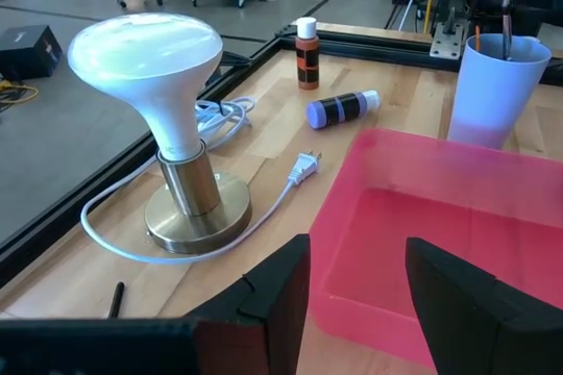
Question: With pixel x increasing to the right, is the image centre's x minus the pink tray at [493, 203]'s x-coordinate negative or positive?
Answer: negative

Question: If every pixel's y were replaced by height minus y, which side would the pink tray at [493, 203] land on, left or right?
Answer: right

